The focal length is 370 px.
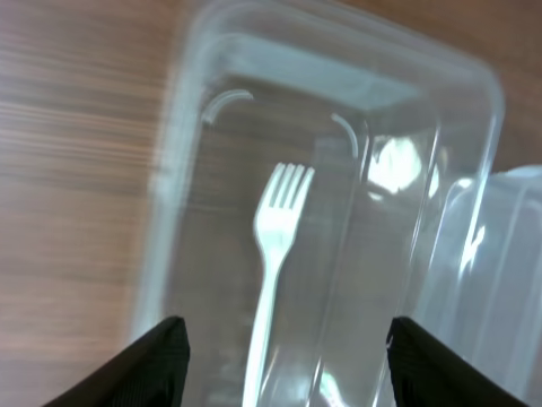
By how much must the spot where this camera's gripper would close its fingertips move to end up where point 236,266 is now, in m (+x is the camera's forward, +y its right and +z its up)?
(0.141, -0.026, -0.006)

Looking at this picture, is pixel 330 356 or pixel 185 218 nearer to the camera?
pixel 185 218

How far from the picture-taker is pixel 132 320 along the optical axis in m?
0.227

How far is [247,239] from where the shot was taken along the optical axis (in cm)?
23.5

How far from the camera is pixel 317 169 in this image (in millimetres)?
240

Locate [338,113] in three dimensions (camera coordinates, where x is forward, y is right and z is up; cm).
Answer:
(23.8, 4.4, 5.9)

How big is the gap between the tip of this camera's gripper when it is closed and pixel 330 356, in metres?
0.185

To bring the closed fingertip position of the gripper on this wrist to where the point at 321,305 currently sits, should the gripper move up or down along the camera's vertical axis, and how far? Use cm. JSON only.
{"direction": "down", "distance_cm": 3.7}

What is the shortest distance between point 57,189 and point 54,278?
2.01 inches

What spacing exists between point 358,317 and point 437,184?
11.2 cm

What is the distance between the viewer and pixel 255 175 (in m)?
0.231

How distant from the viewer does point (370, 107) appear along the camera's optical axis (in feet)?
0.796

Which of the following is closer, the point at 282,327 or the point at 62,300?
the point at 62,300

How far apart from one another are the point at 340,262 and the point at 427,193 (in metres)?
0.082

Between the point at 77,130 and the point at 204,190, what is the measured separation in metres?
0.076

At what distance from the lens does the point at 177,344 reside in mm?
89

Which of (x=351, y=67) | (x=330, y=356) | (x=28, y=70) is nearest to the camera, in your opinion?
(x=28, y=70)

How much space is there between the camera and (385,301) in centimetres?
26.4

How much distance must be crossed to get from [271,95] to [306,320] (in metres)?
0.151

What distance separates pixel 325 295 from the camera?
0.253m

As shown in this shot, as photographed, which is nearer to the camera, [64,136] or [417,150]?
[64,136]

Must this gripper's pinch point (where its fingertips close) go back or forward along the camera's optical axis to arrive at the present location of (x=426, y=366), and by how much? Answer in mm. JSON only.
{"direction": "back", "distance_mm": 26}

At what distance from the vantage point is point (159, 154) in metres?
0.218

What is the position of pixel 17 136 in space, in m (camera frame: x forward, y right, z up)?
(0.202, -0.135, 0.036)

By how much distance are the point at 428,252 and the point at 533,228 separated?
101 millimetres

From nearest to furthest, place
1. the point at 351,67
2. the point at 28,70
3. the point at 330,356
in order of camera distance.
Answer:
the point at 28,70, the point at 351,67, the point at 330,356

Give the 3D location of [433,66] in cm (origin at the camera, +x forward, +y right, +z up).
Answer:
(24.9, 11.3, 9.6)
